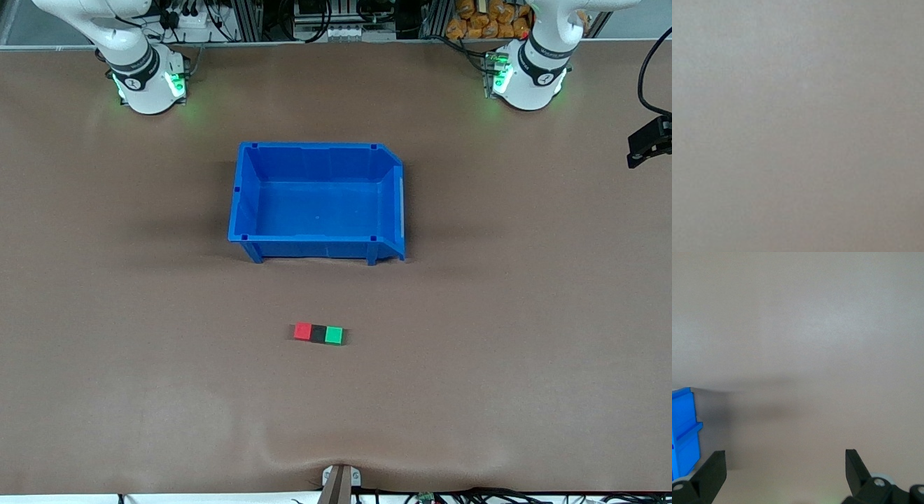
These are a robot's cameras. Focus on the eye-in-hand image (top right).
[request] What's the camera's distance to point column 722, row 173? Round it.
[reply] 0.64 m
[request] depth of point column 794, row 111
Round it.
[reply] 0.61 m
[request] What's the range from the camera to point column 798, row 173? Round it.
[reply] 0.62 m
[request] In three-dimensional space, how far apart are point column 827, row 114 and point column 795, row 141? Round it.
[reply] 0.05 m
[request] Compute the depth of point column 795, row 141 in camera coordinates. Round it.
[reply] 0.62 m
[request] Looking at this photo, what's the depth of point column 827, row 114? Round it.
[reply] 0.61 m
